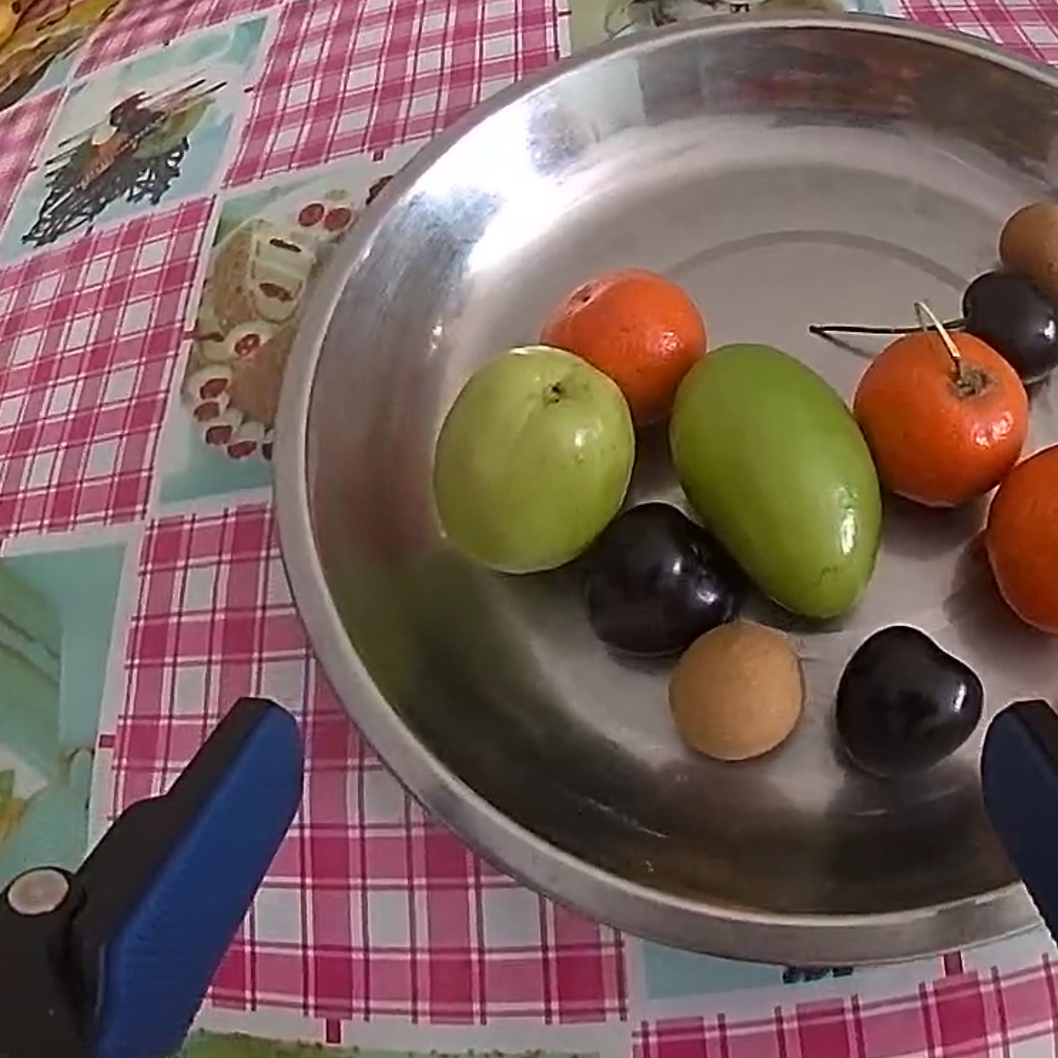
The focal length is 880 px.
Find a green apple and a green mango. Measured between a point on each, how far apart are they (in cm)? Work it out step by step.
Green apple: pixel (533, 448), depth ≈ 14.8 cm
Green mango: pixel (770, 455), depth ≈ 15.7 cm
Gap in the image plane ≈ 4.2 cm
Depth gap = 15.7 - 14.8 = 0.9 cm
Total distance = √(gap in the image plane² + depth gap²) = √(4.2² + 0.9²) = 4.3 cm
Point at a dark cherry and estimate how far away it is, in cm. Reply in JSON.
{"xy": [906, 712], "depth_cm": 14.5}
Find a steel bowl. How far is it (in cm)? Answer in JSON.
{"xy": [841, 166], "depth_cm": 23.0}
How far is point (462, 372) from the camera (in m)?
0.210
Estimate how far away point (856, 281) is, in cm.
21.3
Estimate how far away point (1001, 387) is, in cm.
16.0
